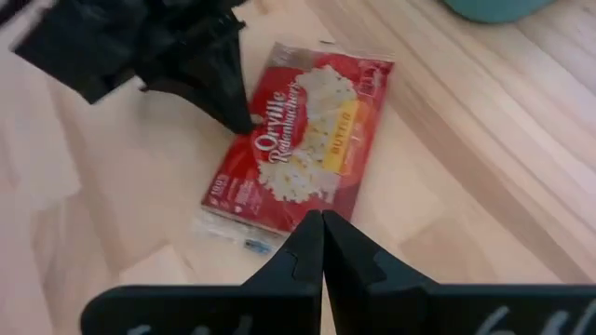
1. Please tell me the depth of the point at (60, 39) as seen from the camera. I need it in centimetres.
Approximately 14.6 cm.
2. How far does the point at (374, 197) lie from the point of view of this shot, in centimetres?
Approximately 22.0 cm.
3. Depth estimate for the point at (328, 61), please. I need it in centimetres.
Approximately 26.7 cm.
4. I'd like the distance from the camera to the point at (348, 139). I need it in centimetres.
Approximately 23.7 cm.
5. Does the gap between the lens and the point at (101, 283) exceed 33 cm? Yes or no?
No.
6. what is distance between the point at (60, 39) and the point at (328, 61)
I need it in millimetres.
Approximately 190 mm.
